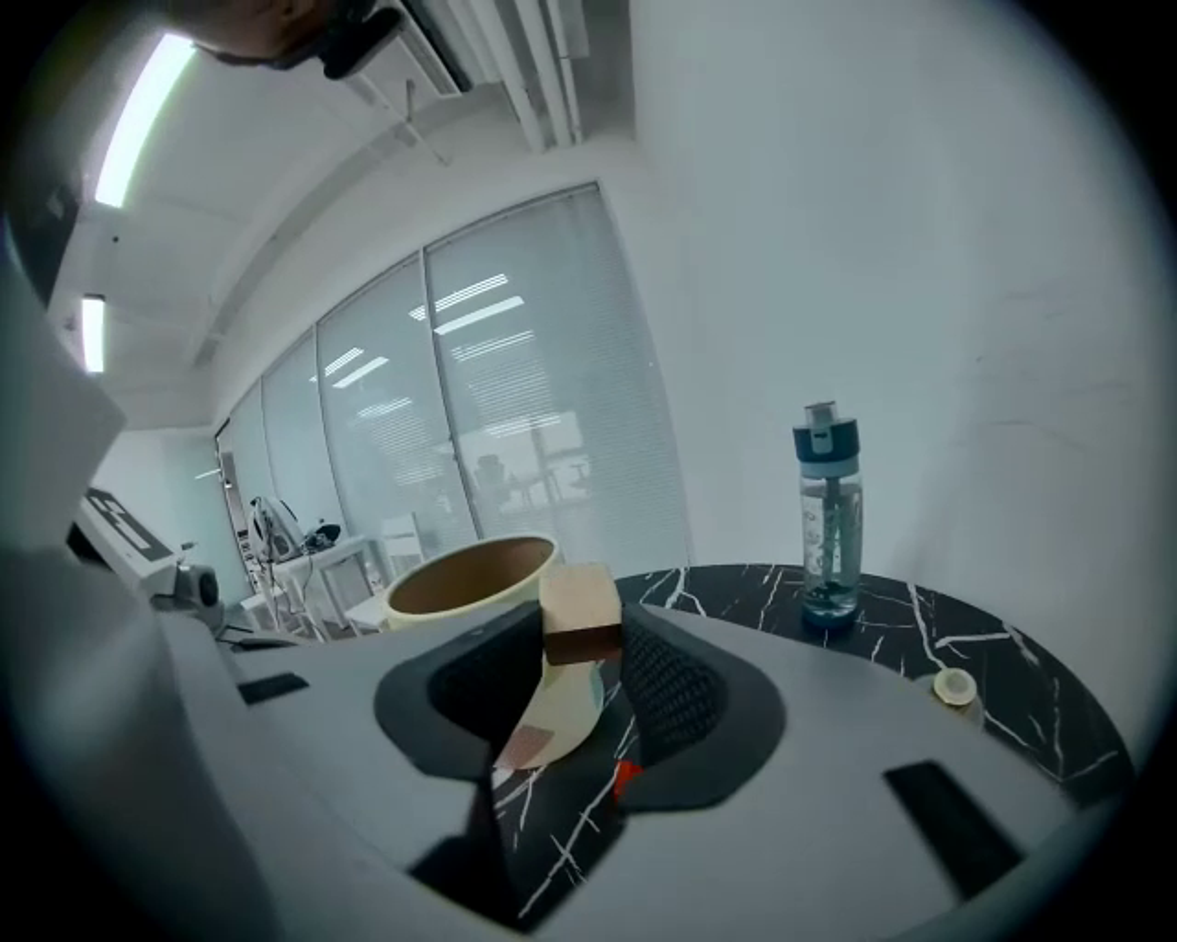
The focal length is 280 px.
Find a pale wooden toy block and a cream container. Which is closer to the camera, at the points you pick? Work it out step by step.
Pale wooden toy block: pixel (580, 611), depth ≈ 8.3 cm
Cream container: pixel (468, 573), depth ≈ 31.8 cm
Comparison: 8.3 < 31.8
Answer: pale wooden toy block
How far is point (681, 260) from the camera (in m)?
1.02
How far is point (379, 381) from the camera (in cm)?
140.4
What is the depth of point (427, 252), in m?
1.25
